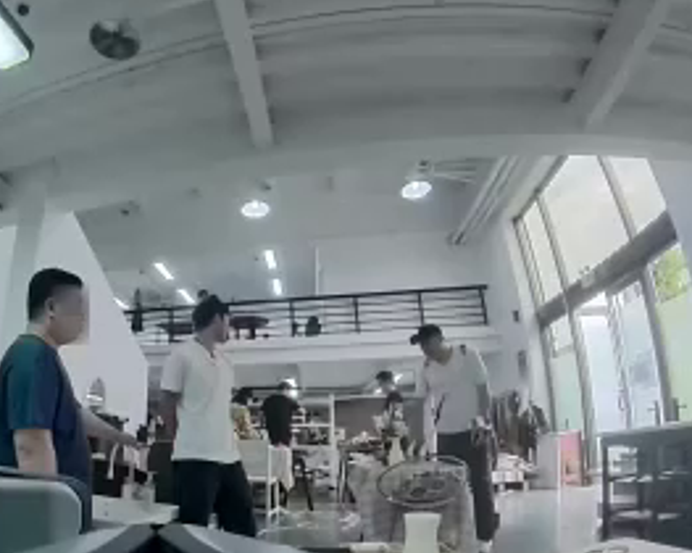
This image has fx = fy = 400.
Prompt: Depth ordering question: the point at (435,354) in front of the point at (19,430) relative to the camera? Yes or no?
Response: No.

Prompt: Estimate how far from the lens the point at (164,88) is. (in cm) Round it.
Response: 186 centimetres.

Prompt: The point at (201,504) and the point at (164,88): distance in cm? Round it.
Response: 211 centimetres.

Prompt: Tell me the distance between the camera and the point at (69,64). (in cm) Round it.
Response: 152 centimetres.

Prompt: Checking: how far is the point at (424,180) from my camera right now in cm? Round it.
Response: 716 centimetres.

